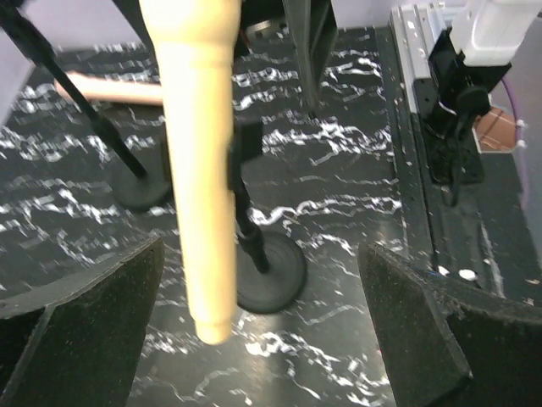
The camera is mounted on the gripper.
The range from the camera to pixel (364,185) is 18.8 inches.
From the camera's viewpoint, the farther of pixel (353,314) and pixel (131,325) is pixel (353,314).
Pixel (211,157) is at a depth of 6.5 inches.
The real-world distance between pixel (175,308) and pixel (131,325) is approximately 13.2 inches.
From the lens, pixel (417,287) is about 3.7 inches away.
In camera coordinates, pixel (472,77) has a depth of 15.0 inches.
